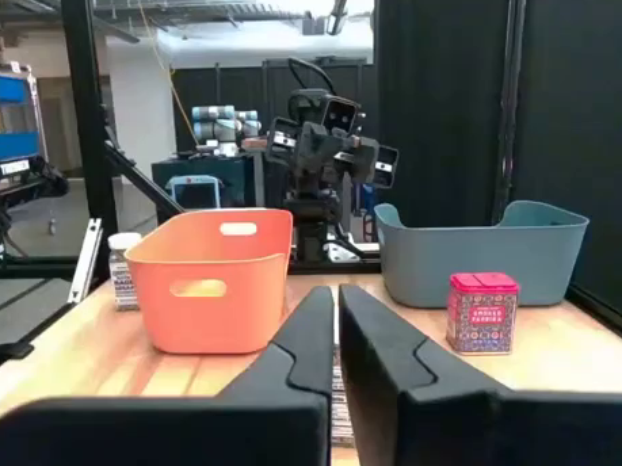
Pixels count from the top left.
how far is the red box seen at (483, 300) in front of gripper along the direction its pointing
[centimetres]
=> Looks like 31.9 centimetres.
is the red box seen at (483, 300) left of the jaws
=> No
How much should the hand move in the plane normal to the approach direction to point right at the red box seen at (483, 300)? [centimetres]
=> Shift 19.6 centimetres right and 18.2 centimetres down.
